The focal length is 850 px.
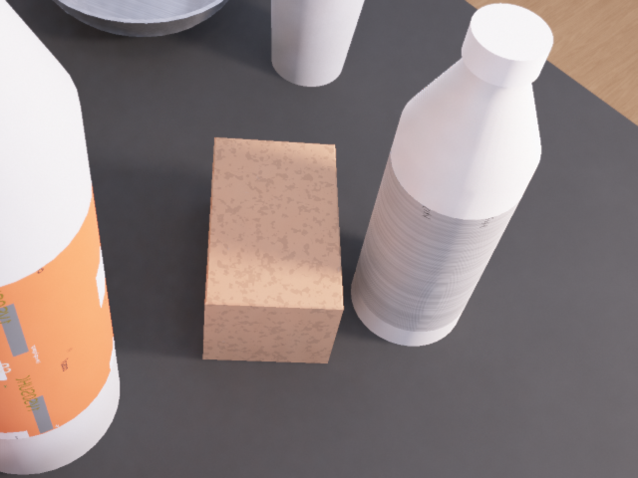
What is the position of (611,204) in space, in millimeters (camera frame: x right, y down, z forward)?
(174, -20, 508)

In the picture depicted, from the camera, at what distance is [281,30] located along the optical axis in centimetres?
50.3

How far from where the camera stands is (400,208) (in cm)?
36.1

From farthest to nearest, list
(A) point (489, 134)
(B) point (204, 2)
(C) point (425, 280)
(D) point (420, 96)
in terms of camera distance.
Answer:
(B) point (204, 2) > (C) point (425, 280) > (D) point (420, 96) > (A) point (489, 134)

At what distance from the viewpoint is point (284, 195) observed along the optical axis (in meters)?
0.412

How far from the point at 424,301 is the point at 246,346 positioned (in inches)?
3.40

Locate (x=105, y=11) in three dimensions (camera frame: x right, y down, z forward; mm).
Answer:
(-136, -145, 543)

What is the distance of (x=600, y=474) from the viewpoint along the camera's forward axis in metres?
0.407

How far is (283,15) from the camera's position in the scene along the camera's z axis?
0.492 metres

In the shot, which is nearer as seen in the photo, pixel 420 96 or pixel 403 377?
pixel 420 96

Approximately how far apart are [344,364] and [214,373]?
0.210ft

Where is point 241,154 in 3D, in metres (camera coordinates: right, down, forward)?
(-0.038, -0.042, 0.423)

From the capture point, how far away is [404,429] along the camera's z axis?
40.7 centimetres

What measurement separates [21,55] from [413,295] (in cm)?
22.4

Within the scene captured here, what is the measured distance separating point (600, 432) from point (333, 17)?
26.5cm

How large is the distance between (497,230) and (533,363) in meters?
0.106

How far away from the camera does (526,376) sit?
1.418 feet

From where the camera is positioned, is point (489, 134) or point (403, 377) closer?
point (489, 134)

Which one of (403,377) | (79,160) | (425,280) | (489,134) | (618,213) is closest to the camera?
(79,160)

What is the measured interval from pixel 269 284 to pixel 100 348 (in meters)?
0.082

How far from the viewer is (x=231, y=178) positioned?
1.357 feet

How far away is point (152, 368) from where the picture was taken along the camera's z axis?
409mm
